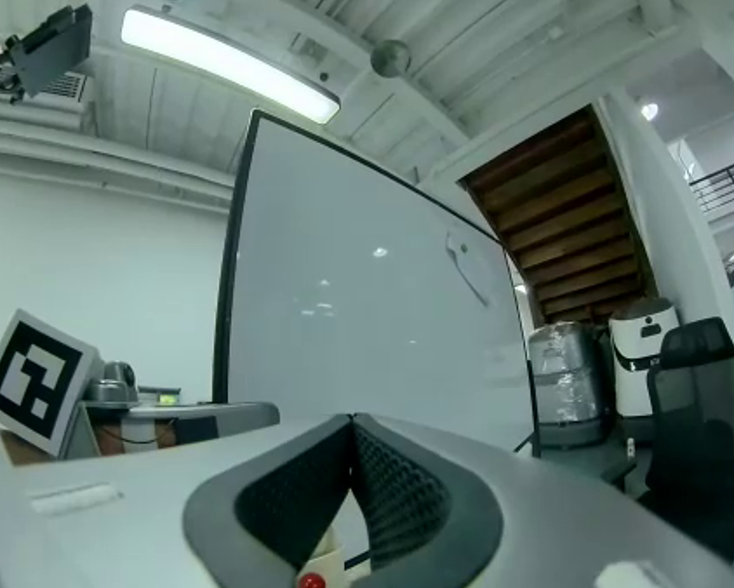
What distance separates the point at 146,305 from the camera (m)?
Around 1.54 m.
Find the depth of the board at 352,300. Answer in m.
Around 0.54 m.
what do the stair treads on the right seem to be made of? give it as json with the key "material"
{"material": "wood"}
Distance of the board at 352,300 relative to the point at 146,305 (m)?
Around 1.84 m.
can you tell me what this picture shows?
a wide-angle view from a gripper over a grey surface, with a big whiteboard behind it, the underside of a staircase, a black office chair and a black-and-white marker in a white-walled room.
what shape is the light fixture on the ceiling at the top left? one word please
rectangular
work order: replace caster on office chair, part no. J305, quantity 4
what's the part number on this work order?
part no. J305
